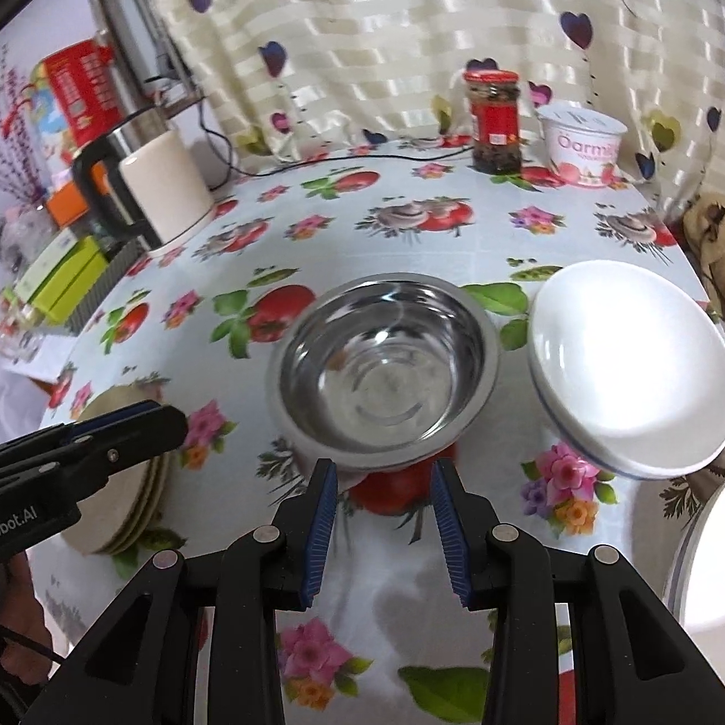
- The yoghurt tub near 581,137 sits toward which compass direction, east or west, if this photo was taken with the camera level and looking north?
A: west
B: east
- B
- To set a cup at the far left of the pair in the image, next to which object should it go, the kettle near 156,184 or the red-lidded jar near 497,152?
A: the kettle
B: the red-lidded jar
- A
- If a tool must reach the red-lidded jar near 497,152 from the side facing the kettle near 156,184, is that right or left, from the camera's view?
A: left
B: right
- A
